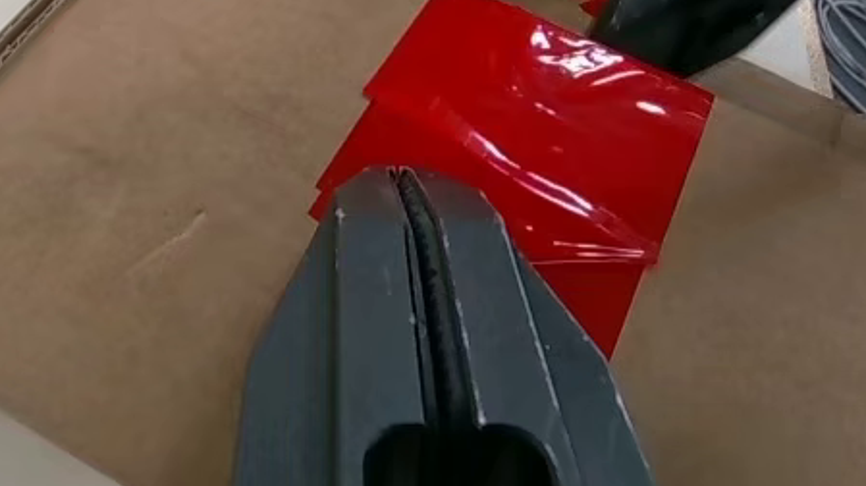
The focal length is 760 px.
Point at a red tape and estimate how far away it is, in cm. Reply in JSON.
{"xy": [541, 143], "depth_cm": 10.8}
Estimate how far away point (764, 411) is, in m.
0.092
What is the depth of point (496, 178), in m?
0.105
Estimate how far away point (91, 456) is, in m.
0.082
